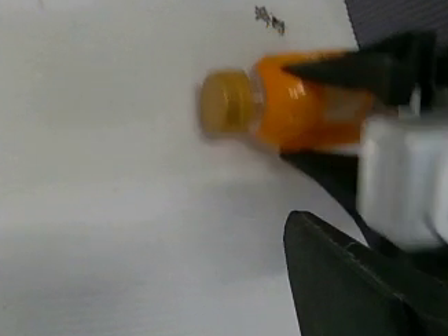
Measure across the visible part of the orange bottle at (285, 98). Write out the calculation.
True span ≈ 6.1 cm
Opposite edges: (281, 53), (290, 151)
Span in pixels = √((290 − 281)² + (151 − 53)²) = 98 px
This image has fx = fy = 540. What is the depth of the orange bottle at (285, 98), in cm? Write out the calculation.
Distance = focal length × true span / span in pixels = 540 × 6.1 / 98 = 33.6 cm
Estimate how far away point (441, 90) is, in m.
0.248
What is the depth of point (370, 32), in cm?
42.4
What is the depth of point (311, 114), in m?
0.326
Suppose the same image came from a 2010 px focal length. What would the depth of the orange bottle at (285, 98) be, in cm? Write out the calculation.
Distance = focal length × true span / span in pixels = 2010 × 6.1 / 98 = 125.1 cm
